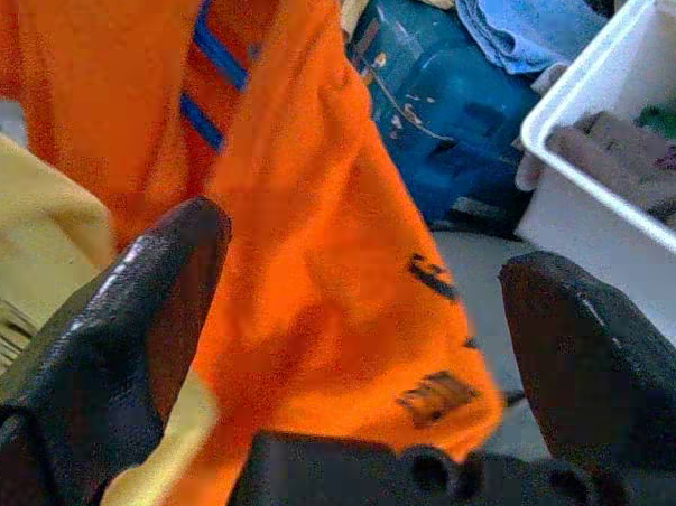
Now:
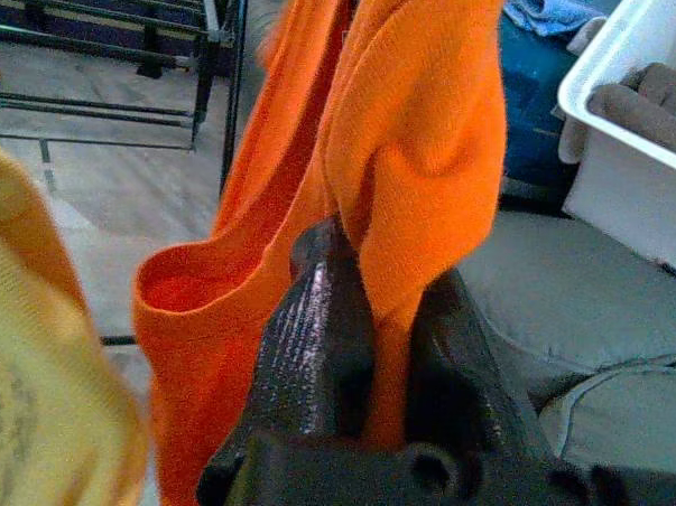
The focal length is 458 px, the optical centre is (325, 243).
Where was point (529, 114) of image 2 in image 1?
[495, 144]
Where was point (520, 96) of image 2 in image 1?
[487, 126]
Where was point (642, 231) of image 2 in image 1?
[582, 260]
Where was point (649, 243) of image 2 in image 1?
[587, 271]
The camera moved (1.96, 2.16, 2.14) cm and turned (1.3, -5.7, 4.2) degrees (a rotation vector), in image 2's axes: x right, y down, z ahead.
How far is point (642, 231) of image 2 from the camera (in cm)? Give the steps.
Match in image 1: (582, 260)
Lens distortion: small
Corrected for the turn = (582, 260) rotated by (-1.3, 5.7, -4.2) degrees = (647, 250)
Shift in y = 250 - 231 = 19 px
Pixels from centre = 250 - 243 = 7 px
Depth = (focal length × move down - pixels from centre × move ahead) / shift = (458 × 2.16 - 7 × 2.14) / 19 = (989.28 - 14.98) / 19 = 974.3 / 19 = 51.3 cm
